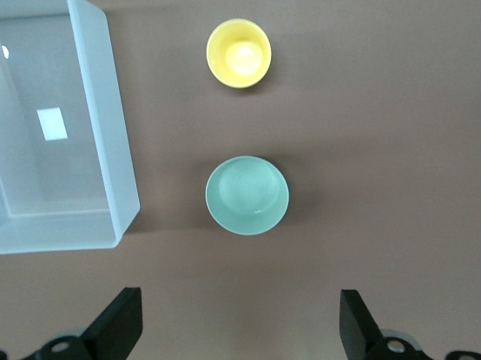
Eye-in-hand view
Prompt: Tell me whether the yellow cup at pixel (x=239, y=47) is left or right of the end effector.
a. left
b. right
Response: a.

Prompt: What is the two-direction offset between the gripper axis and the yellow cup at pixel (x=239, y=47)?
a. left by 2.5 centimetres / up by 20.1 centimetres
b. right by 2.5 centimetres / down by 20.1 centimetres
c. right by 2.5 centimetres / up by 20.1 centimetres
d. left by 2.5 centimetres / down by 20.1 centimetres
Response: a.

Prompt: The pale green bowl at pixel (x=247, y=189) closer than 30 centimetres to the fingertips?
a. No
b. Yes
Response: a.

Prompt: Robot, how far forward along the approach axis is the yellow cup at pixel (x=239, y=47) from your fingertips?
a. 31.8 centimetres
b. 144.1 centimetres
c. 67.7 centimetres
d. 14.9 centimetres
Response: a.

